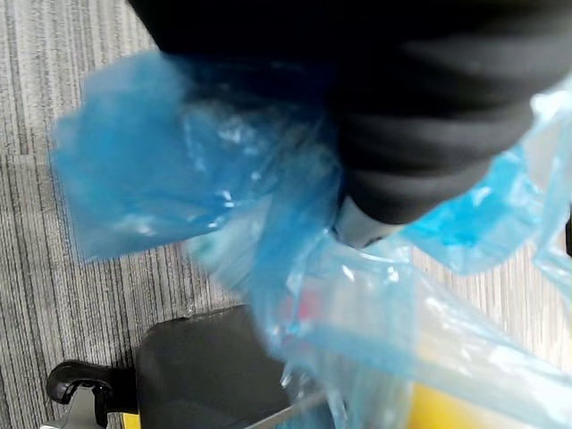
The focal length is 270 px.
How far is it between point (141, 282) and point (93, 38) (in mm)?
429

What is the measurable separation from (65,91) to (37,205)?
18.9 centimetres

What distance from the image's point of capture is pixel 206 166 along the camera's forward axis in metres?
0.10

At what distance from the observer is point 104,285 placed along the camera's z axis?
47.0 cm

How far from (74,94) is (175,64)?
52.5 centimetres

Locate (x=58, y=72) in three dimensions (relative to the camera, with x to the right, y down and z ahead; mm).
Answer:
(-381, -240, 428)

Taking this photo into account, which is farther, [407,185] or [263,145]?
[263,145]

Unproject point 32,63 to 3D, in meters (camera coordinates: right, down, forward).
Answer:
(-0.410, -0.248, 0.411)

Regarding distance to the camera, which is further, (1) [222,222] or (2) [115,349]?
(2) [115,349]

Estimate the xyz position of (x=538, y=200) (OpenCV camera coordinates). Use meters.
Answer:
(0.106, -0.009, 0.117)

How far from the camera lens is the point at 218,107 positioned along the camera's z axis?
82 millimetres

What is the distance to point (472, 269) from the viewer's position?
0.421 feet

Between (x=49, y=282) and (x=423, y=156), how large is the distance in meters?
0.58

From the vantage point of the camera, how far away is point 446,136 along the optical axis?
4.7 centimetres

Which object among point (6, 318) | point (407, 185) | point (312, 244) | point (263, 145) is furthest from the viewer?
point (6, 318)

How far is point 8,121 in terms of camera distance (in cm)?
40.0

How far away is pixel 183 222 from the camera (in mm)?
129

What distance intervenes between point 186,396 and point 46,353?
34.2 centimetres

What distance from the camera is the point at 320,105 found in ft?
0.23

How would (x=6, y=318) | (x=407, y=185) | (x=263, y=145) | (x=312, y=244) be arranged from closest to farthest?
(x=407, y=185)
(x=263, y=145)
(x=312, y=244)
(x=6, y=318)

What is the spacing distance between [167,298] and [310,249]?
0.49 m

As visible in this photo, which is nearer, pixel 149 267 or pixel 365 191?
pixel 365 191

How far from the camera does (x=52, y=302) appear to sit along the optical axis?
17.14 inches
